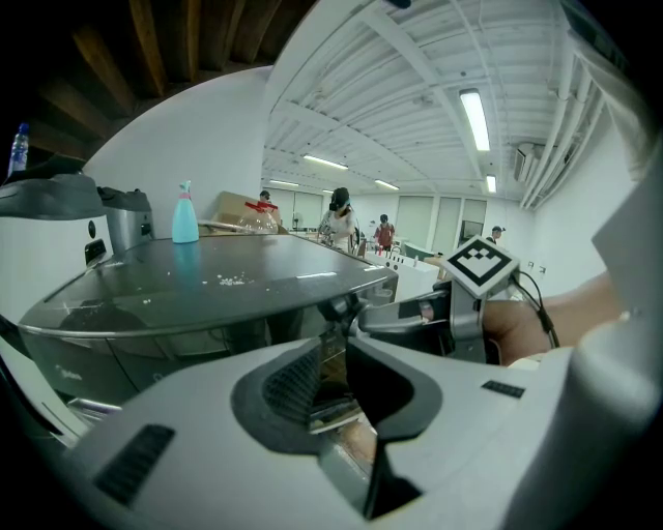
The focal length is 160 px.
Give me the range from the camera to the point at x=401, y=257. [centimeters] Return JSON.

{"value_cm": 294}

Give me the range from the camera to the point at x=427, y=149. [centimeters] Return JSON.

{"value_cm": 237}

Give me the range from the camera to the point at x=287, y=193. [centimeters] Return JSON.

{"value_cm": 554}

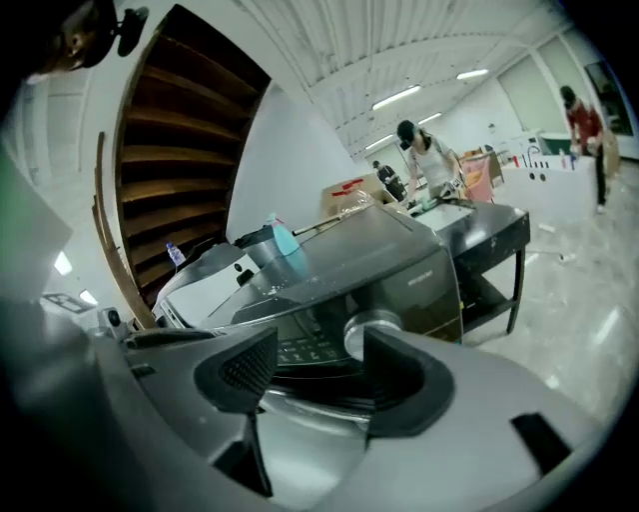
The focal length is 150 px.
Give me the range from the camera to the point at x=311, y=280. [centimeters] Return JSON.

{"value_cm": 22}

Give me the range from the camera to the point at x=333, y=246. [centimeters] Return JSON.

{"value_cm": 33}

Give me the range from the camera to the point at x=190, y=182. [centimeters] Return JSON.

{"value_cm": 109}

